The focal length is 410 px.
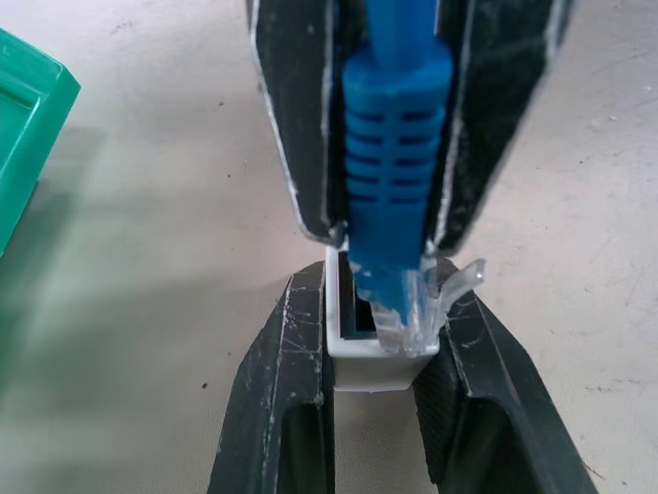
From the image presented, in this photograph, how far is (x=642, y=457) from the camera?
0.265 ft

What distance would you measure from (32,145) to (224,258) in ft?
0.197

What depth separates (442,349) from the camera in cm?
6.5

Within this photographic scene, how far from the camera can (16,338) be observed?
0.106 m

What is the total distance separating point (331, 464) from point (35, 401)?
0.078 metres

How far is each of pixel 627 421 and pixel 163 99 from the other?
163mm

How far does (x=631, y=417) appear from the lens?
0.084 m

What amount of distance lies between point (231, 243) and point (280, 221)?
0.015 metres

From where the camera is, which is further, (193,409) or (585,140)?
(585,140)

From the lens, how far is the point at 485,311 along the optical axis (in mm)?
72

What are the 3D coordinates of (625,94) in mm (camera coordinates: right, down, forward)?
(93, -48, 125)

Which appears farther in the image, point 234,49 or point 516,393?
point 234,49

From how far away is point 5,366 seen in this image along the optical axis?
103 millimetres

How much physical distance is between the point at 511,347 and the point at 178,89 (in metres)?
0.138

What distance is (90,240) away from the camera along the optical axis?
118 mm

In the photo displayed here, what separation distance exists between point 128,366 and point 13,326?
3.8 cm

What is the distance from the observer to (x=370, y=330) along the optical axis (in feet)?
0.226

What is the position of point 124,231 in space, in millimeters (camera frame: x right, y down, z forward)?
(-60, -5, 119)

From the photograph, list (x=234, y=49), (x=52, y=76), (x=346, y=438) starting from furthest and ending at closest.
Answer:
(x=234, y=49) → (x=52, y=76) → (x=346, y=438)

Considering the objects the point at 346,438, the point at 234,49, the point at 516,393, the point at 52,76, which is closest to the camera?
the point at 516,393

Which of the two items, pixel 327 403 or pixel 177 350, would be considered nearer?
pixel 327 403

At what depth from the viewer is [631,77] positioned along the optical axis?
0.128 m

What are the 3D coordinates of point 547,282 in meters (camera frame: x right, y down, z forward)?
(0.054, 0.009, 0.100)
